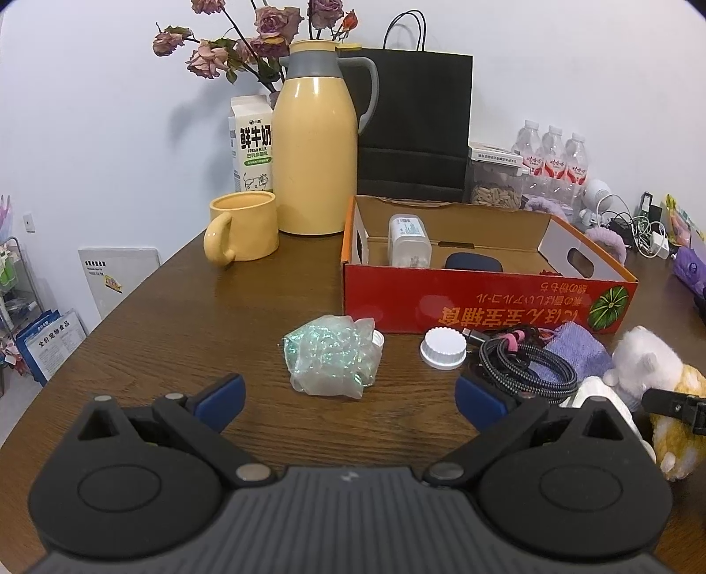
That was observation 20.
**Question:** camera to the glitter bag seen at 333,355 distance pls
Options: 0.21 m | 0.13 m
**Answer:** 0.21 m

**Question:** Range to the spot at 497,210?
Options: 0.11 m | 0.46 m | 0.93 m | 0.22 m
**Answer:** 0.46 m

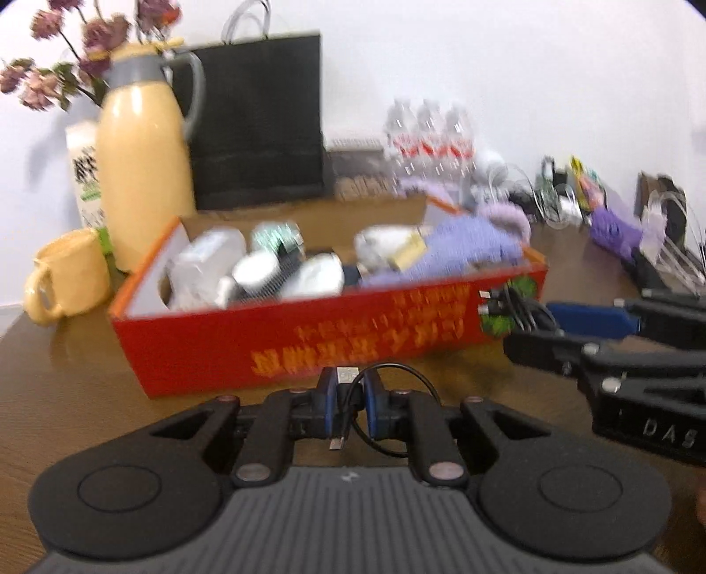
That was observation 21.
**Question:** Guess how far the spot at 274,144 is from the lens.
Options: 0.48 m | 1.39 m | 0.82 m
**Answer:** 0.48 m

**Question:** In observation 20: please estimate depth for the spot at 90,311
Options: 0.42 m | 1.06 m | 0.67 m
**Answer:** 1.06 m

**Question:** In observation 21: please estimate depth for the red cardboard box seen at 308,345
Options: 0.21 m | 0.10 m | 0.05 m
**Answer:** 0.21 m

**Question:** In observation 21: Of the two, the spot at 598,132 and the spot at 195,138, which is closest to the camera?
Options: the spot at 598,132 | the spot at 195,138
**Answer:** the spot at 195,138

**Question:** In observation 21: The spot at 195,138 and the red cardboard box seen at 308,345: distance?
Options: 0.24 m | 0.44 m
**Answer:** 0.44 m

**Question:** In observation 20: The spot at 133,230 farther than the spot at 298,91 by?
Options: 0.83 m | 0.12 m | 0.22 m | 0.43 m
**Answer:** 0.43 m

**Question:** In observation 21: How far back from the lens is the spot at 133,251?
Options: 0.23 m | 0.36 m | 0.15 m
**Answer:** 0.36 m

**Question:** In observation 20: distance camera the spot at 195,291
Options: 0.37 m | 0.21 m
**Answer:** 0.37 m

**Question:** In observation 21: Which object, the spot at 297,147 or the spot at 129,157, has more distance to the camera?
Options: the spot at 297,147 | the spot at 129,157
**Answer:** the spot at 297,147

